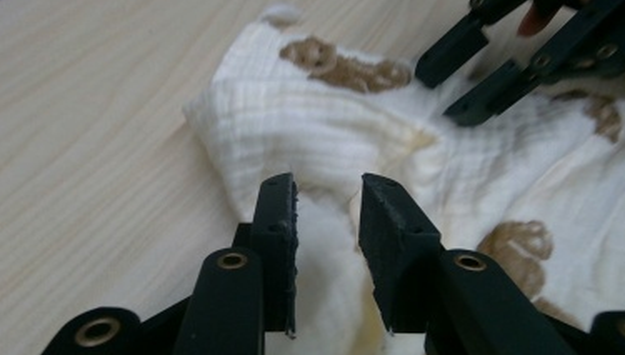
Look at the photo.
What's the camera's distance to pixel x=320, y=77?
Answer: 22.0 centimeters
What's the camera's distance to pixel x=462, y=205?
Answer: 18.1 centimeters
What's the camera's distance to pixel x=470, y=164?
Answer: 19.5 centimeters
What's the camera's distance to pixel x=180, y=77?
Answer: 21.0 centimeters
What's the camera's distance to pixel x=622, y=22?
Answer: 15.7 centimeters
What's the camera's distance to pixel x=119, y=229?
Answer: 15.9 centimeters
